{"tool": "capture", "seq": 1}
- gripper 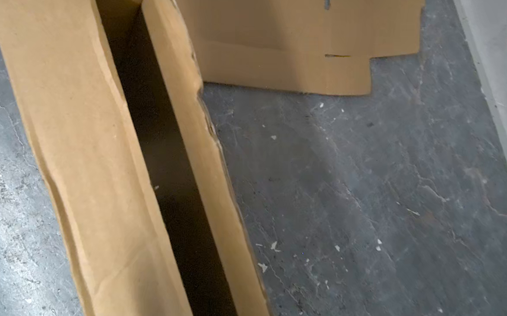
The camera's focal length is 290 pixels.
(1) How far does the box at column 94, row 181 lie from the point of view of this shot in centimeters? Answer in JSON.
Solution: {"estimate_cm": 12.5}
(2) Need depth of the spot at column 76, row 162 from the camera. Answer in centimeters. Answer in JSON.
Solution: {"estimate_cm": 12.3}
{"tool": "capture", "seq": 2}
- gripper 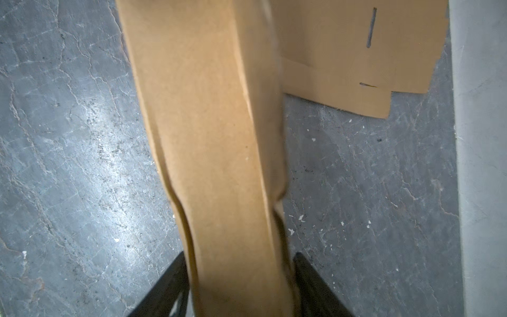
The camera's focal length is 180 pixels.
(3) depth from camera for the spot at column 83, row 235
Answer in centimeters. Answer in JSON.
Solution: {"estimate_cm": 21.0}
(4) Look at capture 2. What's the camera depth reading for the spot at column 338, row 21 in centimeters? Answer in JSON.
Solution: {"estimate_cm": 26.2}
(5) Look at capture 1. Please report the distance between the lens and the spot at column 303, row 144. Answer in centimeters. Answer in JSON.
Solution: {"estimate_cm": 34.7}
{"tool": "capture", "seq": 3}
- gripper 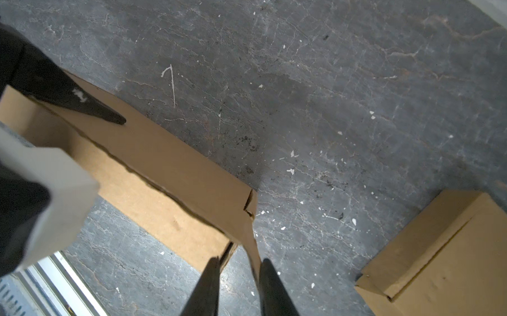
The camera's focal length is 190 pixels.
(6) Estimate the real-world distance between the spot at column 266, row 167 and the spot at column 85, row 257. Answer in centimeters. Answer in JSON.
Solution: {"estimate_cm": 32.3}
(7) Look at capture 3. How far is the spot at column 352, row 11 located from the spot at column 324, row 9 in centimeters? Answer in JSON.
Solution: {"estimate_cm": 4.2}
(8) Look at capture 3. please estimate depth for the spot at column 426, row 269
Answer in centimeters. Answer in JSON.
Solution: {"estimate_cm": 22.7}
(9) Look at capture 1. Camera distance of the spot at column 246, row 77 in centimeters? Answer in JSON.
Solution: {"estimate_cm": 32.6}
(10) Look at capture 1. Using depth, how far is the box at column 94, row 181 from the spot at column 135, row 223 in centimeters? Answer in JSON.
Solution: {"estimate_cm": 2.7}
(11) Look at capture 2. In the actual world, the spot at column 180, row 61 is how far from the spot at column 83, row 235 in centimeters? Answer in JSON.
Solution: {"estimate_cm": 24.9}
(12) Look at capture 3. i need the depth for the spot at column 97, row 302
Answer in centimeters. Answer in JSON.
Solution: {"estimate_cm": 28.0}
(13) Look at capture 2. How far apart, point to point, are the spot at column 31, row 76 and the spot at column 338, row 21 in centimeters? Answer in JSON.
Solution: {"estimate_cm": 38.9}
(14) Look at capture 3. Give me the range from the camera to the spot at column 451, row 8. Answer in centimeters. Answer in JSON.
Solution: {"estimate_cm": 30.5}
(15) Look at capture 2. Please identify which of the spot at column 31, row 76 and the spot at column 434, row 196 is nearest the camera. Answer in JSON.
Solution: {"estimate": "spot at column 31, row 76"}
